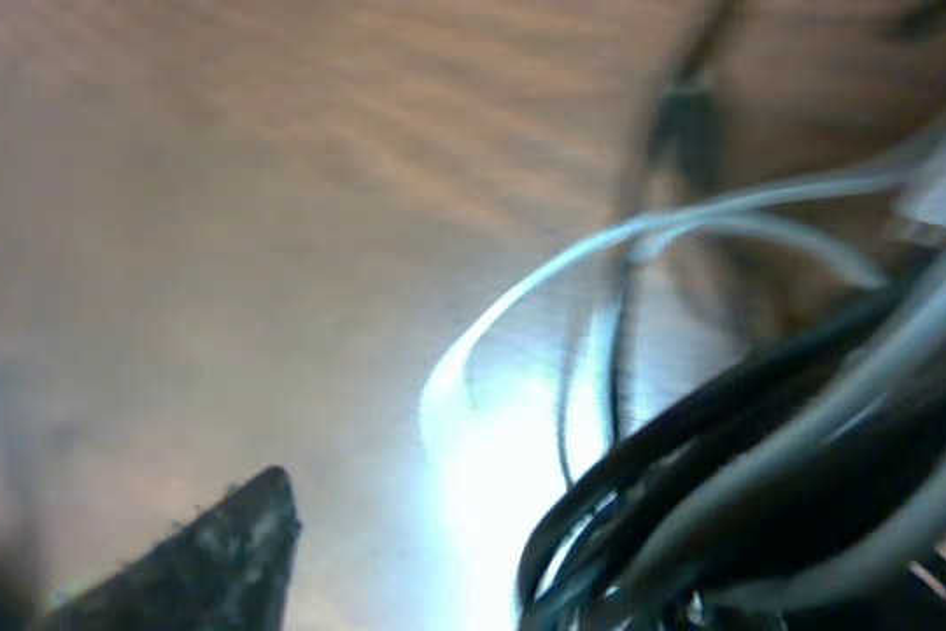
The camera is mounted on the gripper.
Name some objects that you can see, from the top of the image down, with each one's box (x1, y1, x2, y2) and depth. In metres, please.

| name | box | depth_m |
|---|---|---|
| black cable | [555, 0, 743, 486] | 0.156 |
| white cable | [419, 165, 911, 443] | 0.206 |
| white cable | [629, 212, 886, 287] | 0.142 |
| black cable | [555, 314, 585, 489] | 0.178 |

